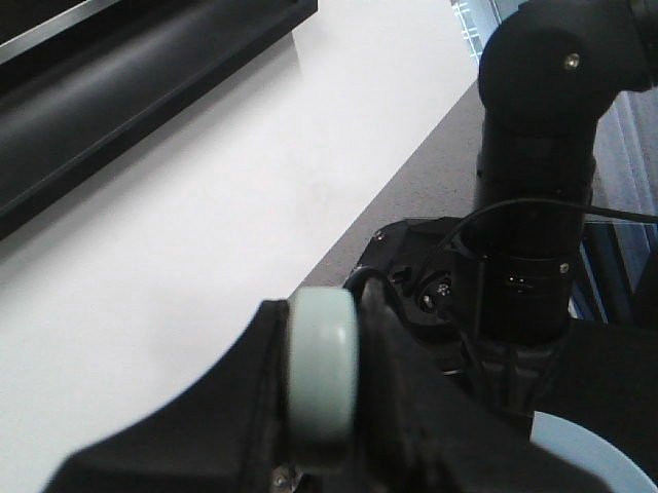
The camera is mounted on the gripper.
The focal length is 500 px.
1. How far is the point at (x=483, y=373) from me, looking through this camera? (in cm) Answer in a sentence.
Its depth is about 26 cm.
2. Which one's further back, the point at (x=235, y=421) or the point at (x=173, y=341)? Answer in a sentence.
I think the point at (x=173, y=341).
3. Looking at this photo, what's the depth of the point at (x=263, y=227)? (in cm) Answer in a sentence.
I'd estimate 70 cm.
